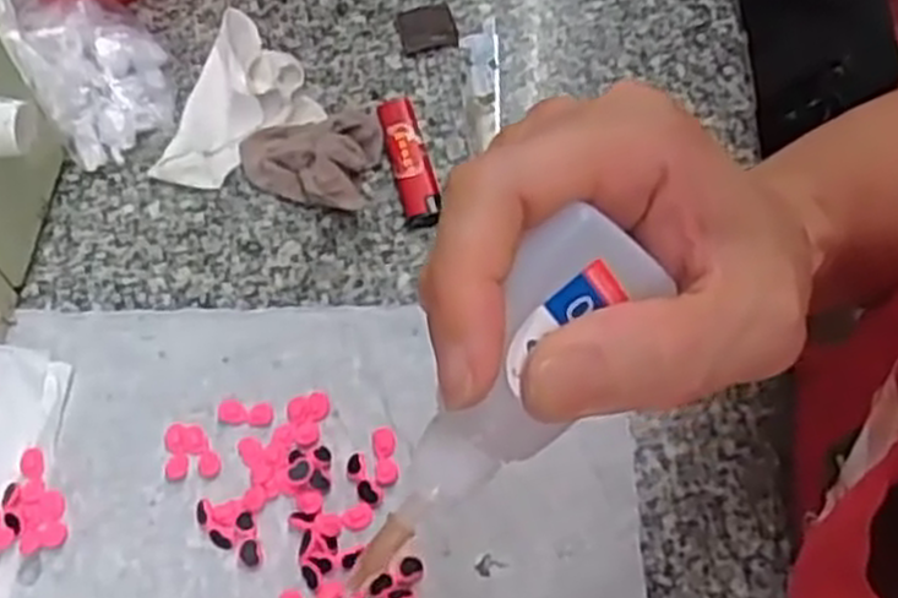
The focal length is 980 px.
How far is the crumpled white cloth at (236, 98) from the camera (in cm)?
51.5
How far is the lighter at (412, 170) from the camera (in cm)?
49.4
